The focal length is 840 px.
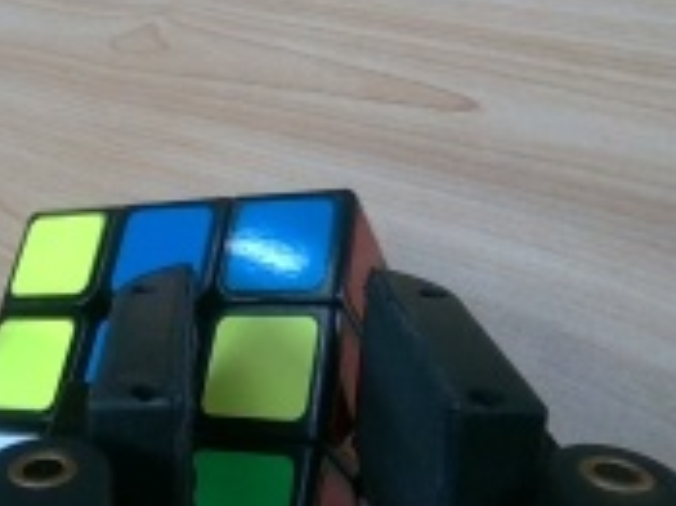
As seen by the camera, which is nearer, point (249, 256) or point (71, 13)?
point (249, 256)

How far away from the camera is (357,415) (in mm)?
99

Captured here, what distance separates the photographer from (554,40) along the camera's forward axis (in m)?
0.197

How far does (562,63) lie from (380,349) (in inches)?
4.72

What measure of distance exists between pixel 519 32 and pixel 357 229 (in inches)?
4.31

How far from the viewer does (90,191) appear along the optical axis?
0.215 meters

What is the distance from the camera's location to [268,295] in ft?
0.329

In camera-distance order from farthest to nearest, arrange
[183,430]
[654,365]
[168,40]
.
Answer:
[168,40]
[654,365]
[183,430]

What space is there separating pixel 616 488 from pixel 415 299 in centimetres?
2.9

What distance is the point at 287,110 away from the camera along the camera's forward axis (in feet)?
0.688

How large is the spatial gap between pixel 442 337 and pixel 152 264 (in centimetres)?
4.3

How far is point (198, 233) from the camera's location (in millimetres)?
112

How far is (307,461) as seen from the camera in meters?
0.088

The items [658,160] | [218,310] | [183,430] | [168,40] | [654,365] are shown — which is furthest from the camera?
[168,40]

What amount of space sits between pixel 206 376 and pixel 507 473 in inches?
1.41

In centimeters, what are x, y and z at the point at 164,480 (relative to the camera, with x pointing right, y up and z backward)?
(-1.5, -2.0, -7.2)

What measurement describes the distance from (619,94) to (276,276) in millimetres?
109

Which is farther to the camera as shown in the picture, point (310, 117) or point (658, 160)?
point (310, 117)

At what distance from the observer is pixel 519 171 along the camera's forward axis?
0.596 feet

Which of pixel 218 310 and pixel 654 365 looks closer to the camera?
pixel 218 310

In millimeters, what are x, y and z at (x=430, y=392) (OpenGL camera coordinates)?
(8, -13, -78)

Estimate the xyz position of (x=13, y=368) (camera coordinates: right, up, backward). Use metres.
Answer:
(-0.041, -0.014, -0.100)

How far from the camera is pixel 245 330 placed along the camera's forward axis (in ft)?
0.320
